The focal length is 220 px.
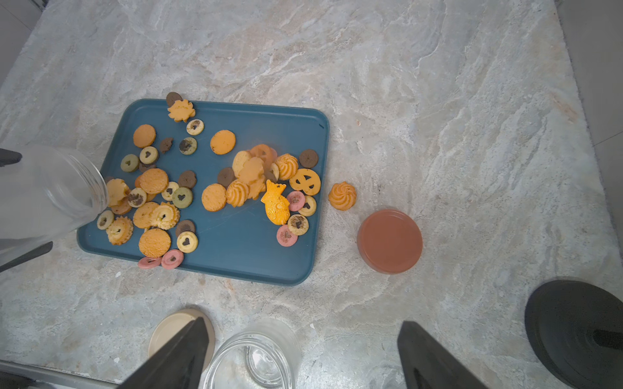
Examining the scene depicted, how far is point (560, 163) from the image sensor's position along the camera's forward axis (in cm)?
31.7

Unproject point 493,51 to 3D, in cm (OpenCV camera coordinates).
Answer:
(33.3, -25.1, 37.8)

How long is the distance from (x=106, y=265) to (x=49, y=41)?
0.54 meters

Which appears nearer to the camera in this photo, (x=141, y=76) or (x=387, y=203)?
(x=387, y=203)

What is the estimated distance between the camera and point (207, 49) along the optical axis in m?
0.45

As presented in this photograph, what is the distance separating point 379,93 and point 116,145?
1.574ft

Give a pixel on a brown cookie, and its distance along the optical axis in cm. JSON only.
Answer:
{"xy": [173, 98], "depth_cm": 39.4}

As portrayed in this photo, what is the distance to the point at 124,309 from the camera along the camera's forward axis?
1.060 feet

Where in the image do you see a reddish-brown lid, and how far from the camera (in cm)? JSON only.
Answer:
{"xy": [389, 240], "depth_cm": 29.6}

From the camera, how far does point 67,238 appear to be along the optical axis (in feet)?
1.20

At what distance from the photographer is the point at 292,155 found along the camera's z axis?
0.36 m

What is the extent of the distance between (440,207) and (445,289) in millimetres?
106

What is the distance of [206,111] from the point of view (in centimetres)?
40.1

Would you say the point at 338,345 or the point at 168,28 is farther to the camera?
the point at 168,28

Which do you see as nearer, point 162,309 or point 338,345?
point 338,345

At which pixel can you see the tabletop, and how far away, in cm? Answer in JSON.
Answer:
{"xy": [438, 101], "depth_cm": 36.3}

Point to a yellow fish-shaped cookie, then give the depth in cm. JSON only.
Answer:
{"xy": [275, 207], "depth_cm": 31.1}

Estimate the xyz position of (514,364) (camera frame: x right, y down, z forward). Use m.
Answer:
(0.255, 0.175, 0.260)

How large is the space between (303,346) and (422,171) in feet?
0.96

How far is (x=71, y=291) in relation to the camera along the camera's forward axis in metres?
0.34

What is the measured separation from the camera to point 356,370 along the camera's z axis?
274mm
